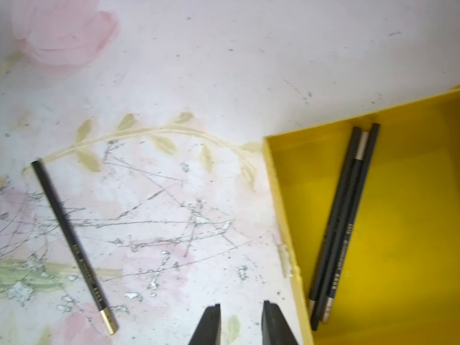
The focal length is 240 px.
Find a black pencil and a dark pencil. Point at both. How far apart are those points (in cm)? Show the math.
Black pencil: pixel (355, 199), depth ~ 22.0 cm
Dark pencil: pixel (37, 165), depth ~ 24.0 cm
Offset in the image plane ~ 30.8 cm
Depth offset = 24.0 - 22.0 = 2.0 cm
Distance = sqrt(offset in the image plane**2 + depth offset**2) = sqrt(30.8**2 + 2.0**2) = 30.9 cm
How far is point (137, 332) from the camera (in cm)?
23.9
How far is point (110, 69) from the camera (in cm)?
24.0
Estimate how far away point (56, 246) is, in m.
0.243
